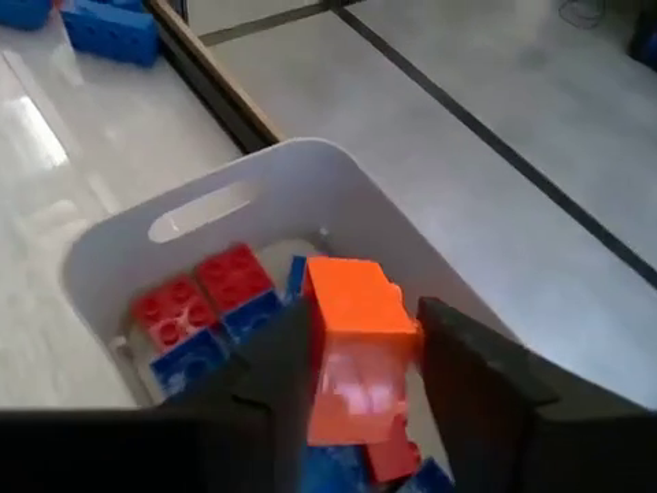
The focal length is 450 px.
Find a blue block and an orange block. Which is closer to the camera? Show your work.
Blue block: at (112, 32), depth ≈ 32.7 cm
Orange block: at (364, 326), depth ≈ 9.3 cm
Comparison: 9.3 < 32.7
Answer: orange block
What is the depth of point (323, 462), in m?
0.187
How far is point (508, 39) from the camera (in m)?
2.061
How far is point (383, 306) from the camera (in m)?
0.102
